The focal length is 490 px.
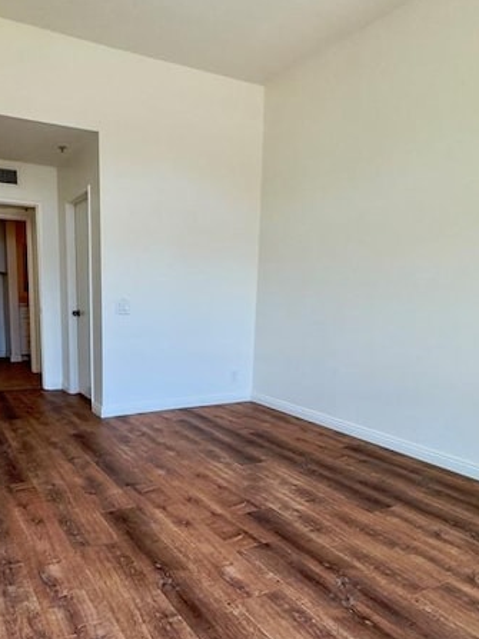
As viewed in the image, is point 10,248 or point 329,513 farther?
point 10,248

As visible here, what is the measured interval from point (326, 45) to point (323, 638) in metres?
4.29

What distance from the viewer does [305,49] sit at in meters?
4.44

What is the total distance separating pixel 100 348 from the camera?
14.3 feet

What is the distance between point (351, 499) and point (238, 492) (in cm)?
66

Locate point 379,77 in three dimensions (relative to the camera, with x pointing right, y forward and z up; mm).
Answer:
(982, 4003, 1704)

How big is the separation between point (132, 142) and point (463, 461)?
3.58m

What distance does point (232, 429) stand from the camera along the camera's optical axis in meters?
4.16

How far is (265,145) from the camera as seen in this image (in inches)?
201

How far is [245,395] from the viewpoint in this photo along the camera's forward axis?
17.3 ft

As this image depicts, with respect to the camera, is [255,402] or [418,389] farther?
[255,402]

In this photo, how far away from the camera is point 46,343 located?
5374 mm

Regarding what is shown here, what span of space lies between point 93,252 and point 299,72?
2.38 meters

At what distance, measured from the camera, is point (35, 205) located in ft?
17.5

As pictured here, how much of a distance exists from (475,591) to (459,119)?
2.80m

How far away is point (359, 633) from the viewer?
66.2 inches

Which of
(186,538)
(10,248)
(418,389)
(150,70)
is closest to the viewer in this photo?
(186,538)

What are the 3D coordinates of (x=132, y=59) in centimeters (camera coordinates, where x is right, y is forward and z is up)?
(-92, 436, 211)

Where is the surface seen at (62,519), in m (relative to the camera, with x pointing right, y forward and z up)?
(-0.93, 2.36, -1.05)

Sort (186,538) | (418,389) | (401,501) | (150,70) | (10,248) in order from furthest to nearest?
(10,248)
(150,70)
(418,389)
(401,501)
(186,538)

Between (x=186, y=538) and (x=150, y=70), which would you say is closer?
(x=186, y=538)

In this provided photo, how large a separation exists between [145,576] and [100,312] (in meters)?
2.79

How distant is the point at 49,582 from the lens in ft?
5.99
